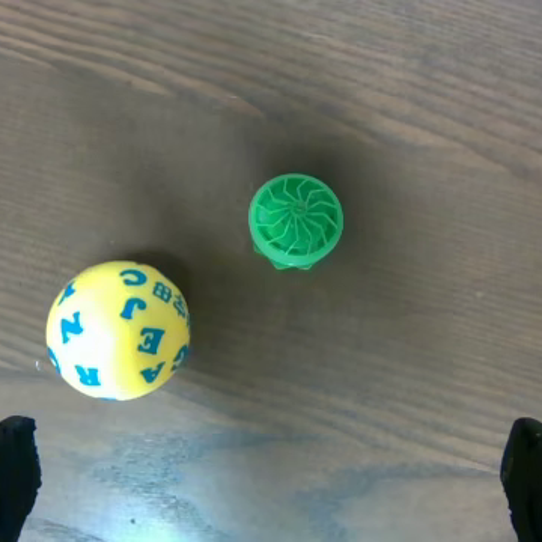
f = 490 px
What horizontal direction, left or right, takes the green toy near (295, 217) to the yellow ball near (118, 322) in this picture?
left
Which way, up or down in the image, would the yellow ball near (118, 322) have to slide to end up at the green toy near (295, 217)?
up
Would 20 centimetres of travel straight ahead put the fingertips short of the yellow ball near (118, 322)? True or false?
false
